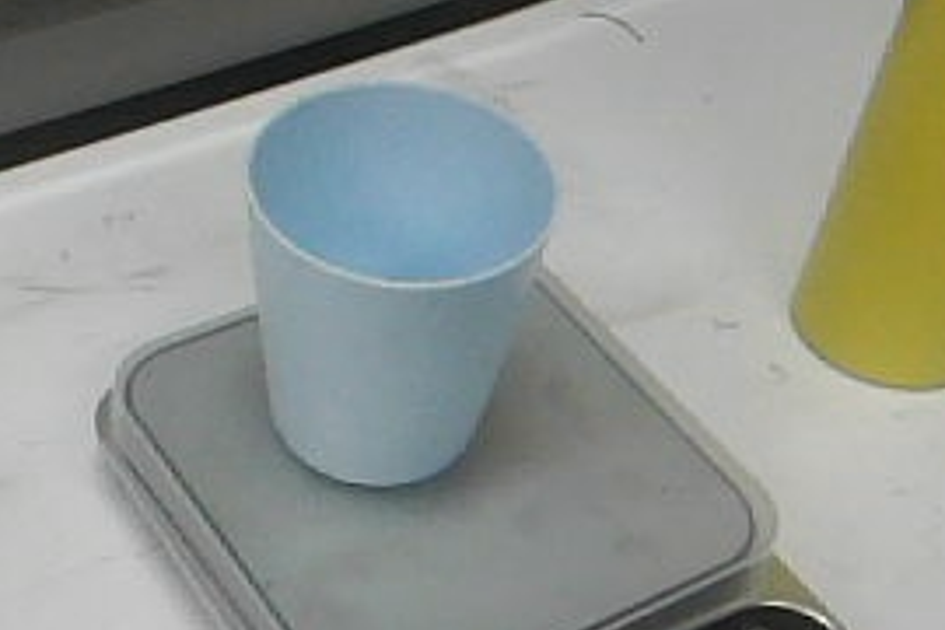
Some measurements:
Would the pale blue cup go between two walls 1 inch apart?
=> no
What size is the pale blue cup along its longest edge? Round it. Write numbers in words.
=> four inches
